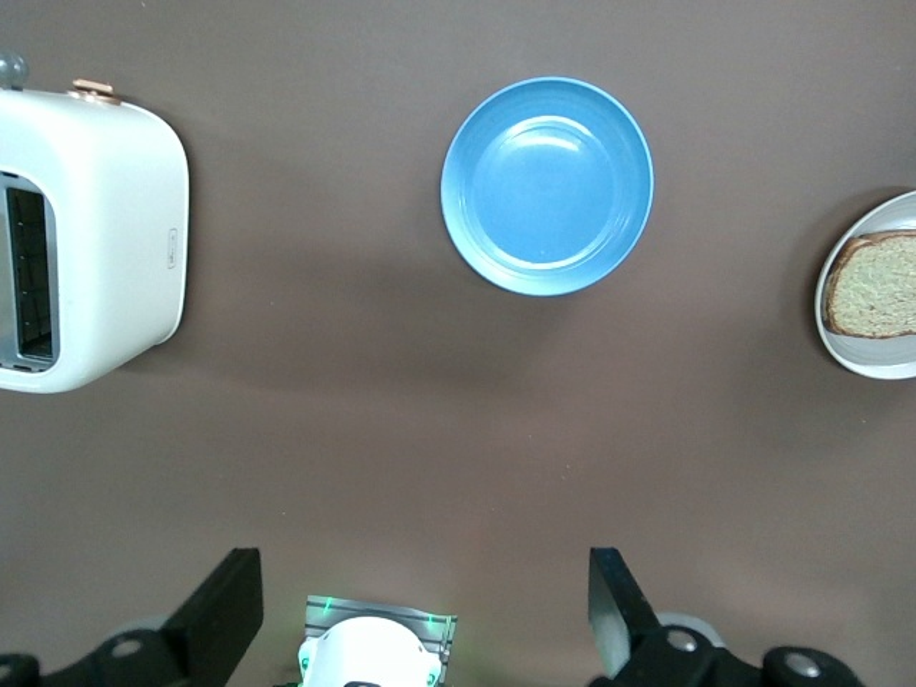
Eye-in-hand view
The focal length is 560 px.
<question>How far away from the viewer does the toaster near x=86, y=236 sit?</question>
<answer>Roughly 15.8 inches</answer>
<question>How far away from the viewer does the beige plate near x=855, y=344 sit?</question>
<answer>Roughly 23.0 inches</answer>
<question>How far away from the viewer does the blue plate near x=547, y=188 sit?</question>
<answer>Roughly 21.2 inches</answer>
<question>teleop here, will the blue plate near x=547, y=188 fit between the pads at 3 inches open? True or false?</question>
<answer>False</answer>
